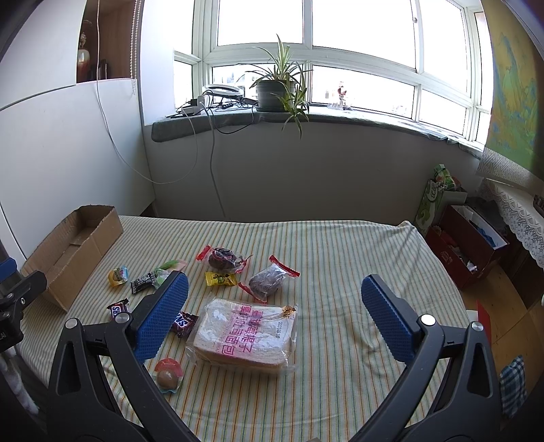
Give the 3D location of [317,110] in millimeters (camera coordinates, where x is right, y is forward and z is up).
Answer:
(165, 702, 388)

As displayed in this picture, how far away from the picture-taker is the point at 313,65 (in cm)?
112.3

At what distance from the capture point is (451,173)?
678mm

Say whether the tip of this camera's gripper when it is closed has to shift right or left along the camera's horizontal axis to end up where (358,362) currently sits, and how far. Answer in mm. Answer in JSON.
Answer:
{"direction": "right", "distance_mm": 98}

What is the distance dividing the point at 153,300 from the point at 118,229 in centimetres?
41.9

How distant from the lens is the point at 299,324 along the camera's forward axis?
238 millimetres

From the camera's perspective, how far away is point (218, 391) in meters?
0.159

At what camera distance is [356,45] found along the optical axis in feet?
3.378

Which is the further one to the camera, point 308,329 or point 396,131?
point 396,131

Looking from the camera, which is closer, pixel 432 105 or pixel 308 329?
pixel 308 329

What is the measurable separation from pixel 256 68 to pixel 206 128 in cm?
88.3

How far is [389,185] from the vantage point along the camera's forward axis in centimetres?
74.0

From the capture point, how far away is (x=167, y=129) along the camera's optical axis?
0.651 metres

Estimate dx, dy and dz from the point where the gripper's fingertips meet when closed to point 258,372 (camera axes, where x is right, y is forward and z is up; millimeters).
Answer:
(-15, 38, -122)

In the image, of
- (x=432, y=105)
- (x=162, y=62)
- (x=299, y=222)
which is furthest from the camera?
(x=432, y=105)

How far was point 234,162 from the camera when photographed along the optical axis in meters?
0.706

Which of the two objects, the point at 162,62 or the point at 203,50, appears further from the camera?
the point at 203,50

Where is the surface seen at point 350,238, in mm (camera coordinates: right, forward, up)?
(148, 379, -45)

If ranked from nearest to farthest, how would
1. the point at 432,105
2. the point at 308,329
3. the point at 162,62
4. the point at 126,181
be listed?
1. the point at 308,329
2. the point at 126,181
3. the point at 162,62
4. the point at 432,105

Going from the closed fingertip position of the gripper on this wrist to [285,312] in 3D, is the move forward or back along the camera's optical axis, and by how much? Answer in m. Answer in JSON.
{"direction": "forward", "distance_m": 0.089}

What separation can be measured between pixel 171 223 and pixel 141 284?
7.15 inches

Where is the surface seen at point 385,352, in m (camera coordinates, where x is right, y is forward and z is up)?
(0.137, 0.187, -0.168)

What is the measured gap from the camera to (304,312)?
0.253 metres

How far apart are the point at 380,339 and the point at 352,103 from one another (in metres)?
1.471

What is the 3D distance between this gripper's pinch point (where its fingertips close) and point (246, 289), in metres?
0.160

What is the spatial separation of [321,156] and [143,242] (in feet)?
1.958

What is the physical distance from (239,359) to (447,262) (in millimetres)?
815
